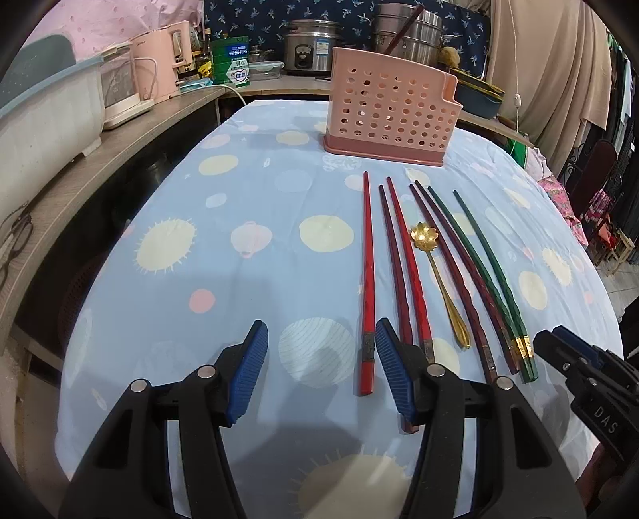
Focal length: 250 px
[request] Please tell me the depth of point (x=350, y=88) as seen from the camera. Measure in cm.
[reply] 24.0 cm.
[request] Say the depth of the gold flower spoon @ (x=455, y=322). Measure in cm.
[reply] 15.6 cm.
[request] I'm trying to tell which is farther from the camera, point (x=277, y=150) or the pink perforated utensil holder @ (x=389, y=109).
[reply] Point (x=277, y=150).
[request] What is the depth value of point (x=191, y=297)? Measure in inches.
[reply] 6.2 in.
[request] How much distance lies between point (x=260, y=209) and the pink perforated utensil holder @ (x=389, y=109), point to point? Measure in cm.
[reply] 20.4 cm.
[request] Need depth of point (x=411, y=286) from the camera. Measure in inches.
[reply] 6.9 in.
